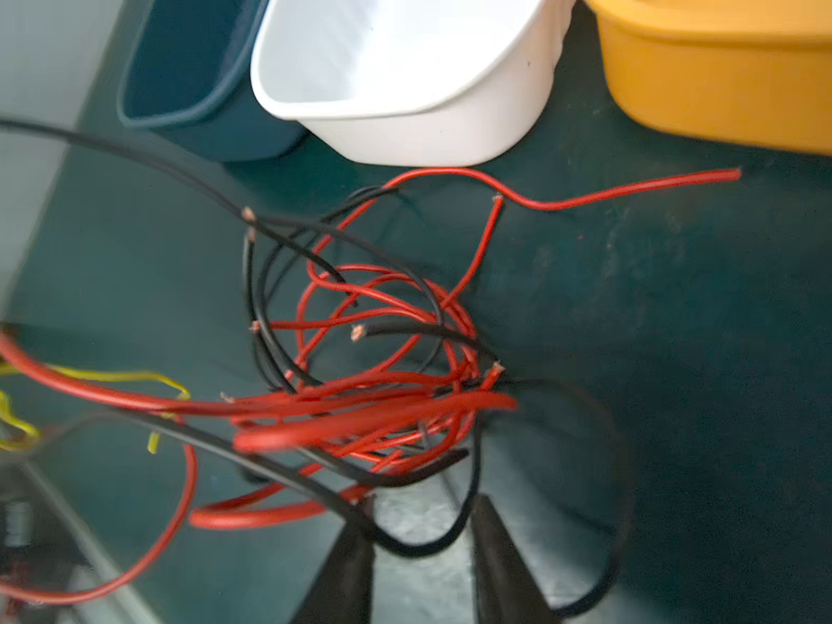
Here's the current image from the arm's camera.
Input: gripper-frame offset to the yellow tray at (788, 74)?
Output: 10.4 centimetres to the right, then 9.7 centimetres up, then 5.5 centimetres forward
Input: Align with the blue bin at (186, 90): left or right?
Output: left
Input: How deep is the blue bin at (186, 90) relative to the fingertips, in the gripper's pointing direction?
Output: approx. 30.2 centimetres
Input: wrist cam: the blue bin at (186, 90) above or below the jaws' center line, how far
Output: 10.6 centimetres up
